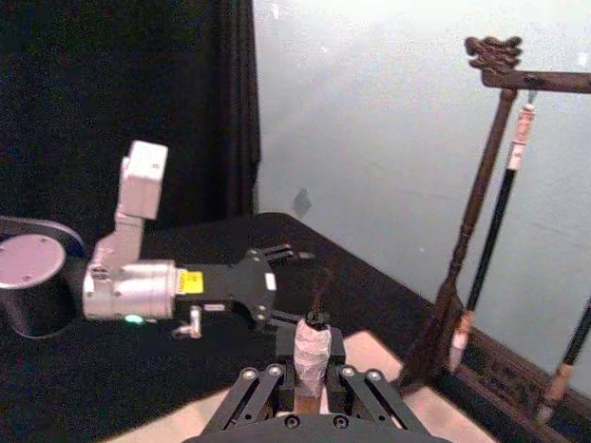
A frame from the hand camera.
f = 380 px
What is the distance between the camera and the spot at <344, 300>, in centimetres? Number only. 59.1
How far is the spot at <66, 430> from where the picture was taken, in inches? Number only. 14.0
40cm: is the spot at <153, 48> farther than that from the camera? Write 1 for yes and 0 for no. 1
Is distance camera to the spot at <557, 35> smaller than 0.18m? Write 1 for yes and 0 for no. 0
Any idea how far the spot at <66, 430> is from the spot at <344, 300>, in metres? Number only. 0.387
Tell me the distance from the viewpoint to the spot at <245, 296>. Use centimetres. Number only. 35.9
